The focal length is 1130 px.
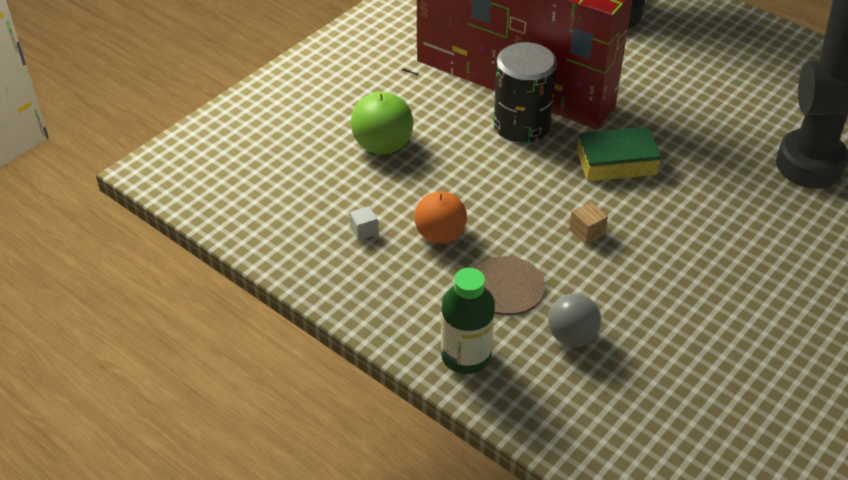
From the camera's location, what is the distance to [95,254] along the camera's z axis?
232.5 centimetres

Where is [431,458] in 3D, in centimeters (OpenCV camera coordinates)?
(1.3, 38.5, 198.2)

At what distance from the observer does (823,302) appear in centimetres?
125.4

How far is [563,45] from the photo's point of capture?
1401mm

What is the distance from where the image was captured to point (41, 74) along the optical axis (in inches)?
108.13

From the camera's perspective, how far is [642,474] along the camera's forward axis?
1099mm

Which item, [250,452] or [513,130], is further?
[250,452]

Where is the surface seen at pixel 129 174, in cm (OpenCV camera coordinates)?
(-36.6, -8.1, 140.0)

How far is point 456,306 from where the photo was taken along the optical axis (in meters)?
1.12

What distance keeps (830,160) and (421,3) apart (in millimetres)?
555

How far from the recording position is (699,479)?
109.5 cm

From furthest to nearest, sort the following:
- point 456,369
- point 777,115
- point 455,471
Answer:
point 455,471 > point 777,115 > point 456,369

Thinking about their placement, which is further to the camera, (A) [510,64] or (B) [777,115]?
(B) [777,115]

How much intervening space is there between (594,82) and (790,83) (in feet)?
1.01

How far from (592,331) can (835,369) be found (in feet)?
0.86

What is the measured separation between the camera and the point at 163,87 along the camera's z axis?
2711 mm

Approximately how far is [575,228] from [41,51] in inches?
75.93
